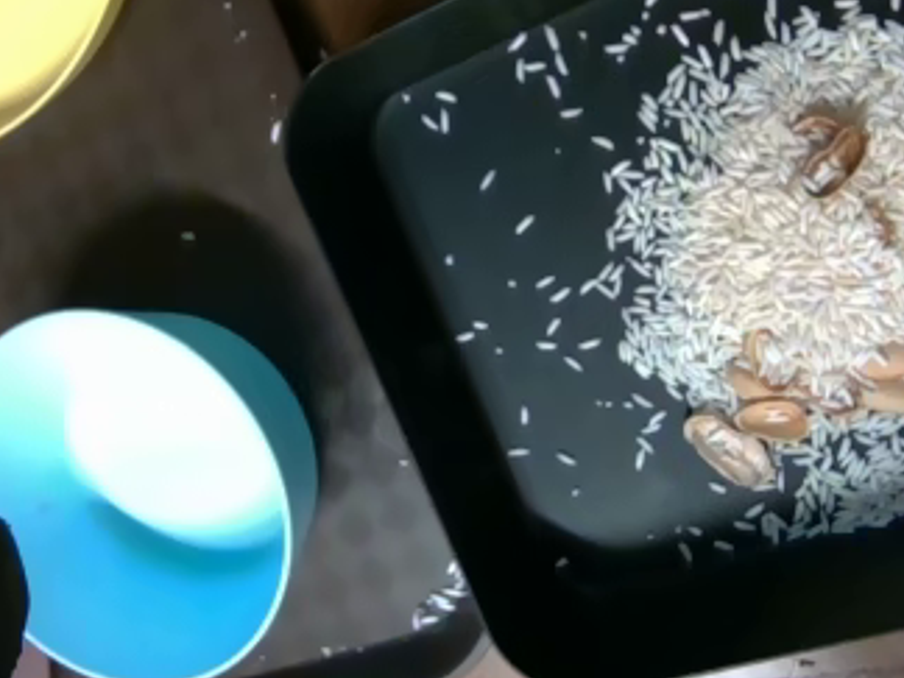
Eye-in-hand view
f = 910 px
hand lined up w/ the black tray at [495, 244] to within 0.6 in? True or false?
false
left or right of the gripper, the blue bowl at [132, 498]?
left
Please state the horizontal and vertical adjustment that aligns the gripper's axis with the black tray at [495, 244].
10 mm to the right, 35 mm down
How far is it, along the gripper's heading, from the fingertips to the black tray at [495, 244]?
~179 mm
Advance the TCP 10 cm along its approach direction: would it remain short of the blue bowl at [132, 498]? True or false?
true
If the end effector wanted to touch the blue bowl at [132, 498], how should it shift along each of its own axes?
117 mm to the left, 136 mm down, 186 mm forward
